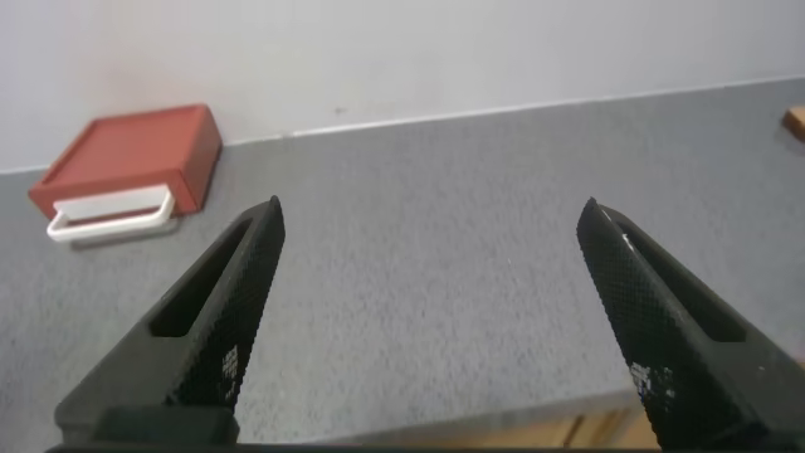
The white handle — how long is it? I'd put the white handle at 15.6 cm.
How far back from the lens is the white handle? Depth: 55.5 cm.
